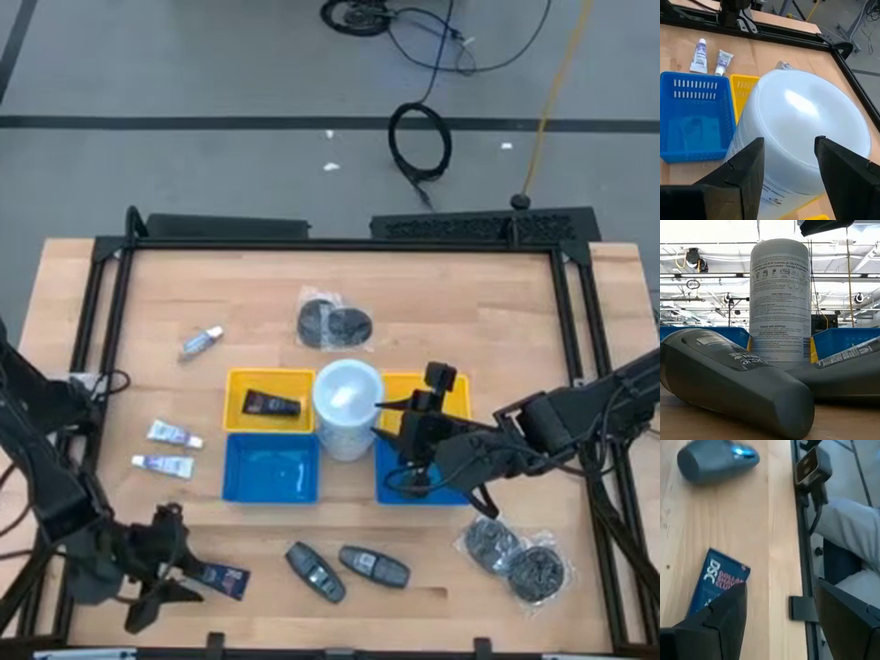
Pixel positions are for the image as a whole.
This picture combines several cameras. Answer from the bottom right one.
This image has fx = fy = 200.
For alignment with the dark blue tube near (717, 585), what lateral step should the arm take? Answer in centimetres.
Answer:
I'd say 4.7 centimetres to the left.
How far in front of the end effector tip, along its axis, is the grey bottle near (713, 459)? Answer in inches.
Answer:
About 4.4 inches.
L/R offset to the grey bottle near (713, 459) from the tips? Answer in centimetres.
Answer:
Something like 5.6 centimetres to the left.
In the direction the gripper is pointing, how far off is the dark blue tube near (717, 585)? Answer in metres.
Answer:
Close to 0.051 metres.
